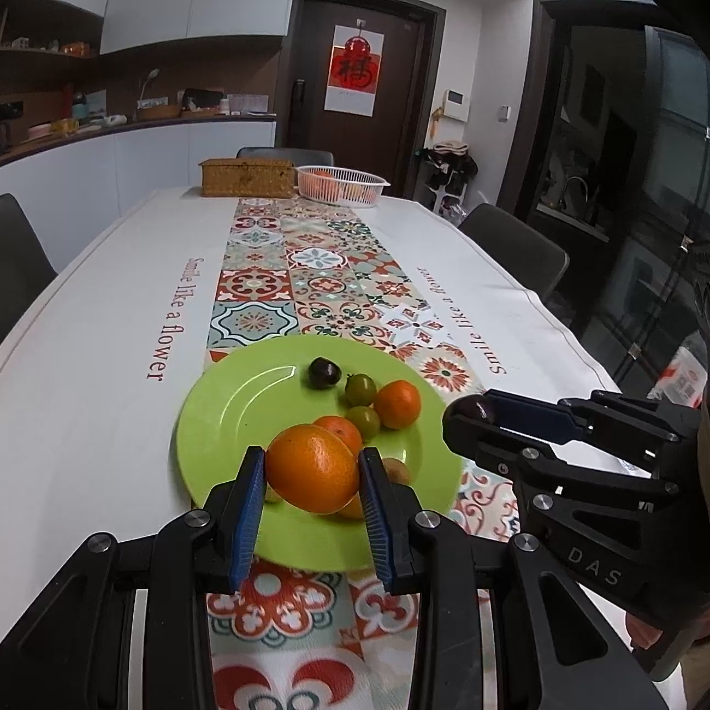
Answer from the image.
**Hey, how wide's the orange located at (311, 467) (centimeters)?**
The real width of the orange located at (311, 467) is roughly 3.4cm.

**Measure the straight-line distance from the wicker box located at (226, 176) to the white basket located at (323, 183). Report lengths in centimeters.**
The segment joining the wicker box located at (226, 176) and the white basket located at (323, 183) has a length of 26.0cm.

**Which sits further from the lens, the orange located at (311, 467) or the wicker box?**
Seen from the camera, of the wicker box and the orange located at (311, 467) the further one is the wicker box.

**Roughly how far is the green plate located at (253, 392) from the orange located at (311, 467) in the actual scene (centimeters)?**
The actual distance between the green plate located at (253, 392) and the orange located at (311, 467) is close to 18.3cm.

